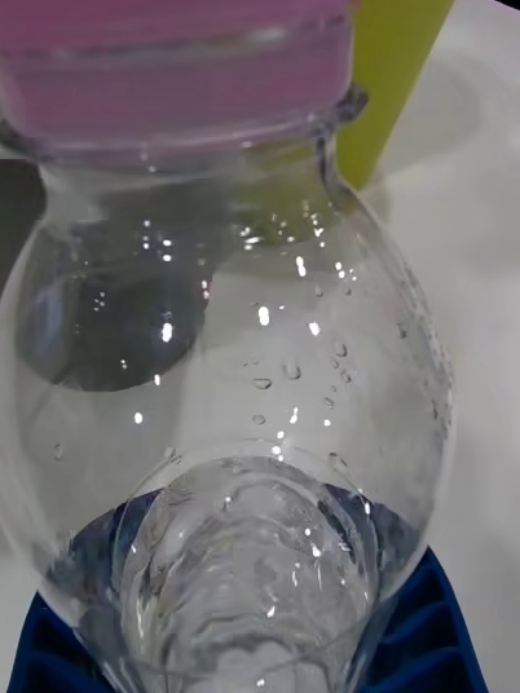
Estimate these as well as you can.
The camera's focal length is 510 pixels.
I'd like to know the distance between the spot at pixel (492,507) and the spot at pixel (446,98). Use centimetres. No need to be exact. Just the number. -> 49
Let me know the depth of the spot at pixel (488,274). Use centimetres. No need to be exact. Just the number. -> 47
How far is the spot at pixel (492,507) from me, looking through this camera in centimetres? No need to be exact. Just the number. -> 36
Checking: how far is the spot at pixel (484,561) from my camera right now in centimetres? No need to be exact. Just the number. -> 34
What's the distance from my viewpoint to the spot at pixel (498,494) in centimetres? No need to be exact. Just the number. -> 36
Can you tell me whether the spot at pixel (9,631) or the spot at pixel (446,550) is closer to the camera? -> spot at pixel (9,631)
is the spot at pixel (446,98) further away than 30 cm from cam
Reply YES or NO. -> YES.
